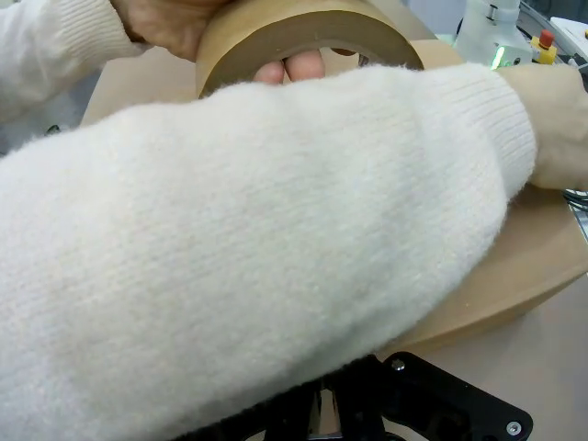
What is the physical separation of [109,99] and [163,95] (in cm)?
27.8

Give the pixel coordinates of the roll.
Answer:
(303,38)

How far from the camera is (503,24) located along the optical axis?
46.8 cm

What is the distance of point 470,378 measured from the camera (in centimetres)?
22.2

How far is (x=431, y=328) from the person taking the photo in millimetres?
155

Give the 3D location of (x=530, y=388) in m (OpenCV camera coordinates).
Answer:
(0.200, 0.138, 0.205)

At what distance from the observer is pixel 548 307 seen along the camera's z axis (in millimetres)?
234

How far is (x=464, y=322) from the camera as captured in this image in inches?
6.07

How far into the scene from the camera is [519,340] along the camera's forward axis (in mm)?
227

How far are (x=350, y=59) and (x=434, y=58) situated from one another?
0.255 feet

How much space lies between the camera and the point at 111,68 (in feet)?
1.707

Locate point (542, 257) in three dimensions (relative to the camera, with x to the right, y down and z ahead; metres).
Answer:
(0.150, 0.020, 0.160)

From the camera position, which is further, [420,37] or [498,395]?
[420,37]

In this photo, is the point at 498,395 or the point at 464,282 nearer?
the point at 464,282

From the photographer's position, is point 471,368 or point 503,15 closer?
point 471,368

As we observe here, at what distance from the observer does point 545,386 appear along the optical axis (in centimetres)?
20.2

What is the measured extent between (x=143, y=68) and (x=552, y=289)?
618 millimetres

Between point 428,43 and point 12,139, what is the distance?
157.9 cm
